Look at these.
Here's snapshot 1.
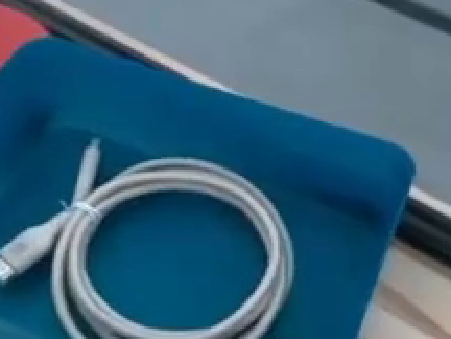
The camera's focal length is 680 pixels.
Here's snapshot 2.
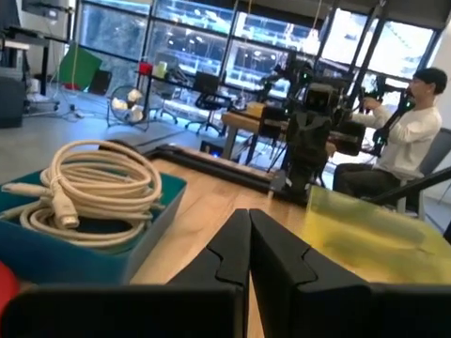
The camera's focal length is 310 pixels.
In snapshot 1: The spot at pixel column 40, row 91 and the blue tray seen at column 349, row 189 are 0.212 m apart.
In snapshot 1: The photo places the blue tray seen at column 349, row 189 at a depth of 0.422 m.
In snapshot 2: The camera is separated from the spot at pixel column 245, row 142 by 3.137 m.
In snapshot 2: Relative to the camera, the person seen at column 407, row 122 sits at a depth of 2.078 m.
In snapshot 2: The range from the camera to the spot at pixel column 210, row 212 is 0.583 m.
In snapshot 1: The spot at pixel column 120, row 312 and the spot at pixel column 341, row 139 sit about 0.165 m from each other.
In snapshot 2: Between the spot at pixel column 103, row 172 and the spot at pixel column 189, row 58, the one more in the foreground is the spot at pixel column 103, row 172.
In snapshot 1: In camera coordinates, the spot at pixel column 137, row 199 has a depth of 0.442 m.
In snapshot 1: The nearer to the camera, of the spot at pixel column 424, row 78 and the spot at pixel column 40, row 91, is the spot at pixel column 40, row 91.
